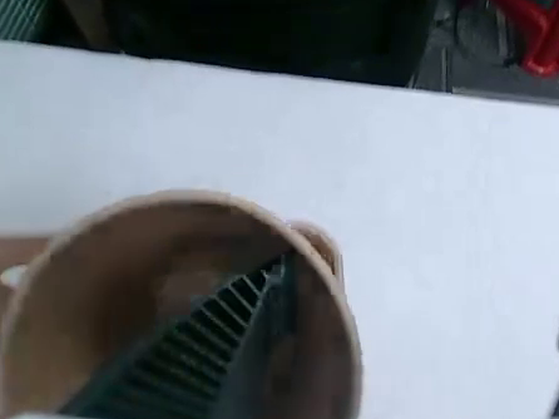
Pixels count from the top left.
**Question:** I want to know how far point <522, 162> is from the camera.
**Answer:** That's 39.5 cm.

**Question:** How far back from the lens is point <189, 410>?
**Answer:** Roughly 8.8 cm.

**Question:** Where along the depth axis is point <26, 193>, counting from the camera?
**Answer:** Estimated at 38.1 cm.

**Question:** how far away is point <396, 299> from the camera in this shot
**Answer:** Around 35.6 cm.

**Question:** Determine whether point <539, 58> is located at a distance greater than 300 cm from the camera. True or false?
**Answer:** false

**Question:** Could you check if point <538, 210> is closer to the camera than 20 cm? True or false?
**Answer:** false

